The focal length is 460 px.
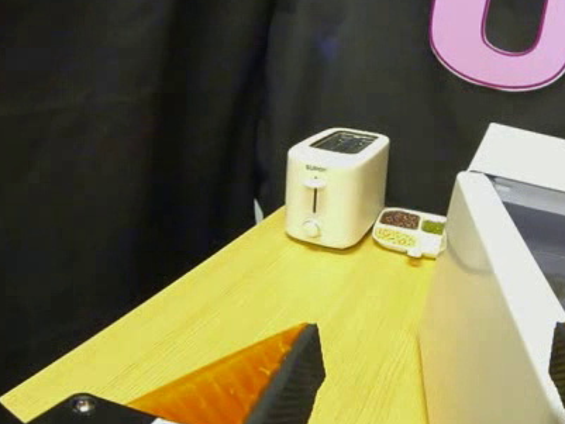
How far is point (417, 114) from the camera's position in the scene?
30.29 inches

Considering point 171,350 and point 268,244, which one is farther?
point 268,244

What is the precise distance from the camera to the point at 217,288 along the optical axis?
596 millimetres

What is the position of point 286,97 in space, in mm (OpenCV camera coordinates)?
(2, -244, 840)

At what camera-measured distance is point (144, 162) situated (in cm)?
71.1

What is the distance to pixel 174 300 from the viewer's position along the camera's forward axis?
0.566 meters

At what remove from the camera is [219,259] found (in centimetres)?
65.6

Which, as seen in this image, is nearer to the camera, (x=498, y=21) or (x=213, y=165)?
(x=498, y=21)

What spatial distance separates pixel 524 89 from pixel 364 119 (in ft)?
1.010

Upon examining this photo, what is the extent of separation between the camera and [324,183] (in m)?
0.634

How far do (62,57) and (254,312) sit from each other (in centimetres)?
44.9

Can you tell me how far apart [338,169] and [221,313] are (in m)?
0.271

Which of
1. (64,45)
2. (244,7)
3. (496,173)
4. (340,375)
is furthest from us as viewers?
(244,7)

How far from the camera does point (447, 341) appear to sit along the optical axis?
345 mm

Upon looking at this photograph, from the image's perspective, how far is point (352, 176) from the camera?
62.5 cm

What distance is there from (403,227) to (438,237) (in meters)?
0.061

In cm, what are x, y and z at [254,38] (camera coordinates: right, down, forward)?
(-6.8, -35.3, 77.9)

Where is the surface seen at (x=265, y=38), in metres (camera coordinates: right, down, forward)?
(-0.048, -0.364, 0.802)

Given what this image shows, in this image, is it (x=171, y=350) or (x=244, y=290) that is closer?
(x=171, y=350)

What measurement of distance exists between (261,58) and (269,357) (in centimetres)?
78.2

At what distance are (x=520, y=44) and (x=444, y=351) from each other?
1.944 feet

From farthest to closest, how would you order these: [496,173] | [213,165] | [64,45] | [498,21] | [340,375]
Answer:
1. [213,165]
2. [498,21]
3. [64,45]
4. [340,375]
5. [496,173]

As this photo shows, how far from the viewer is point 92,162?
63.9 cm
